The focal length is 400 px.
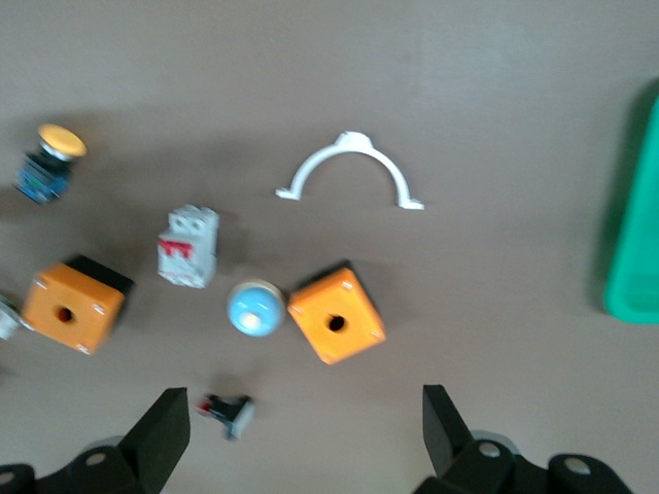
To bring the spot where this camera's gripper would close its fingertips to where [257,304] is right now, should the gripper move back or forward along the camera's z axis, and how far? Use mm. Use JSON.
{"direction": "forward", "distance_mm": 283}

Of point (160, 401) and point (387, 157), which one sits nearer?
point (160, 401)

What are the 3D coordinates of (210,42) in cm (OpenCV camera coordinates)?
(-11.9, -20.3, 38.9)

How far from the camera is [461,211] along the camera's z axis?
43.7 cm

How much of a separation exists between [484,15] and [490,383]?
16.63 inches

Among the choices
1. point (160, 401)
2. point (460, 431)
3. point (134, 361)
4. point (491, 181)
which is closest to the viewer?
point (460, 431)

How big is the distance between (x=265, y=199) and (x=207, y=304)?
0.154 meters

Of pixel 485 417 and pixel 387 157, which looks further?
pixel 485 417

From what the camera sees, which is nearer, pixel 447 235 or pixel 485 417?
pixel 447 235

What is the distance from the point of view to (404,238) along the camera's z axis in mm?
450

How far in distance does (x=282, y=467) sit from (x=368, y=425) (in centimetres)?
14.8

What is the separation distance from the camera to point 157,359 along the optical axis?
0.522 meters

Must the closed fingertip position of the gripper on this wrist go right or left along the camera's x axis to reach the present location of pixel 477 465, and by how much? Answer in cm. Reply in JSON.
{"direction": "right", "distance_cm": 4.7}

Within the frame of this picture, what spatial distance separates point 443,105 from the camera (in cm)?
40.0

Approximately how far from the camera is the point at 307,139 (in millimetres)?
417

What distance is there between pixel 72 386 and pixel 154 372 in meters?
0.125

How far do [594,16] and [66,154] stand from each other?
53.3 cm

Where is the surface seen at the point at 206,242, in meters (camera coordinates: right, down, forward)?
(-0.134, -0.007, 0.425)

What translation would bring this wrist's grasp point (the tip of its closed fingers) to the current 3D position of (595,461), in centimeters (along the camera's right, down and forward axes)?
(7.5, -0.8, -6.7)

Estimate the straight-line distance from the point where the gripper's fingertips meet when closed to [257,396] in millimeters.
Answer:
407

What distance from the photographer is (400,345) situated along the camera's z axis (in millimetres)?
498

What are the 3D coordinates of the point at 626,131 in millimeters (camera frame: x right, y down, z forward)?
(299, -119, 400)

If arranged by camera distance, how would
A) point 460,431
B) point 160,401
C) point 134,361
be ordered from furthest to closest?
point 134,361 > point 160,401 > point 460,431

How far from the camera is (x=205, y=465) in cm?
58.4

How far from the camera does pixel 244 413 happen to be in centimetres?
51.6

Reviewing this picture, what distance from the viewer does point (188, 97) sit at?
40.8 centimetres

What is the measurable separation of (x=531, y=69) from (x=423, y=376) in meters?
0.371
